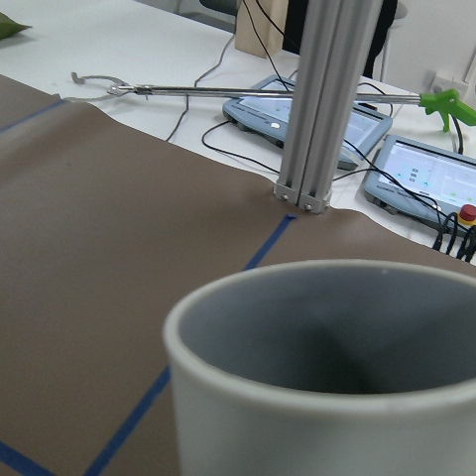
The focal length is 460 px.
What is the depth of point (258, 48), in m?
1.162
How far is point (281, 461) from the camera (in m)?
0.103
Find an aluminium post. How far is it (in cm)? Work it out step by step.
Location: (317, 110)
Edge pixels: (293, 91), (351, 107)
Span in the image = √((351 − 293)² + (107 − 91)²) = 60 px
True span ≈ 6.3 cm
Distance from the camera = focal length × true span ÷ span in the image = 460 × 6.3 ÷ 60 = 48.3 cm
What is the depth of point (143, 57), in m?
1.075
